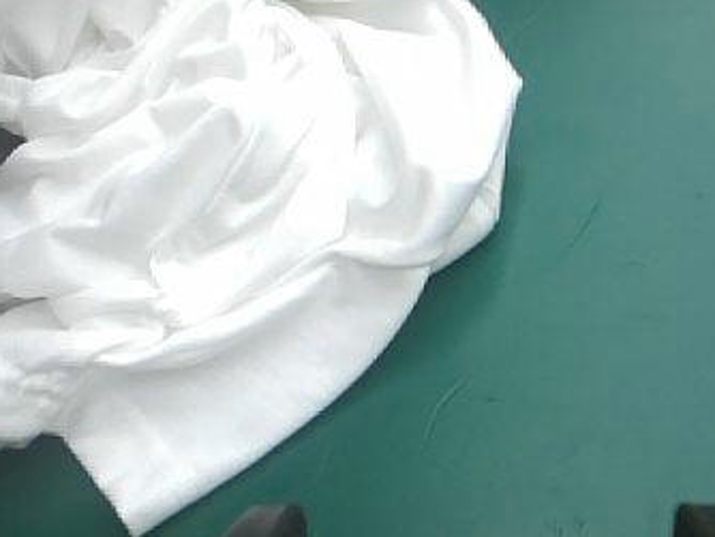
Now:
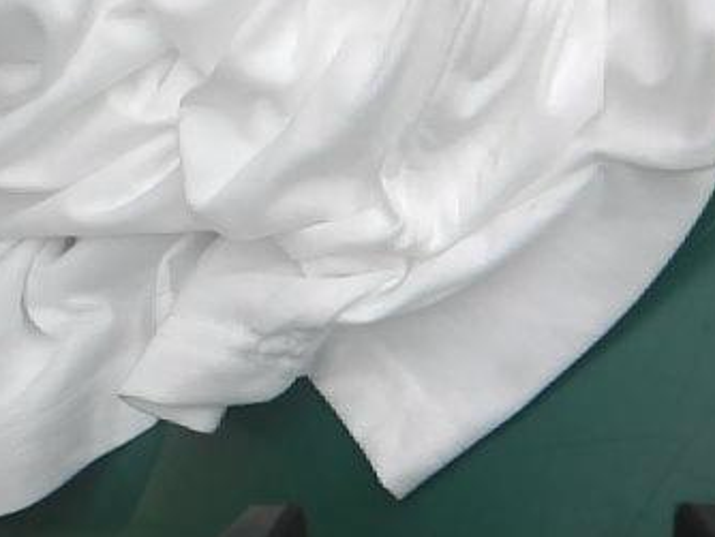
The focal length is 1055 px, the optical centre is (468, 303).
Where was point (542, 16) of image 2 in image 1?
[301, 160]
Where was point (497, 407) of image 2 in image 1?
[234, 464]
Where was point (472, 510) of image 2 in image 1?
out of view
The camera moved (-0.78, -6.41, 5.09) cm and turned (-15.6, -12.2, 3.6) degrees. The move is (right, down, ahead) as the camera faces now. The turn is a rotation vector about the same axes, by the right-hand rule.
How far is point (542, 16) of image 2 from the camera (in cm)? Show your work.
Match in image 1: (301, 160)
Lens distortion: small
With the camera's turn undone = (301, 160) rotated by (15.6, 12.2, -3.6) degrees = (506, -144)
Shift in y = -144 - 16 = -160 px
Pixels from centre = -144 - 303 = -447 px
Depth = (focal length · move down - pixels from centre · move ahead) / shift = (1055 · (-6.41) - (-447) · 5.09) / (-160) = (-6762.55 - (-2275.23)) / (-160) = -4487.32 / (-160) = 28.0 cm
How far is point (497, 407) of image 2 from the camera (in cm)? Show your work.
Match in image 1: (234, 464)
Lens distortion: small
With the camera's turn undone = (234, 464) rotated by (15.6, 12.2, -3.6) degrees = (465, 181)
Shift in y = 181 - 407 = -226 px
Pixels from centre = 181 - 303 = -122 px
Depth = (focal length · move down - pixels from centre · move ahead) / shift = (1055 · (-6.41) - (-122) · 5.09) / (-226) = (-6762.55 - (-620.98)) / (-226) = -6141.57 / (-226) = 27.2 cm
